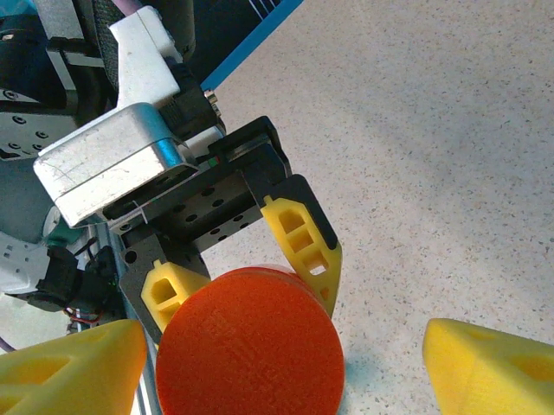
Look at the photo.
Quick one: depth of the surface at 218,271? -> 0.493m
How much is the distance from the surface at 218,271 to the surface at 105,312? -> 0.231m
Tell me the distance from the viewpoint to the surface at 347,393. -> 0.340m
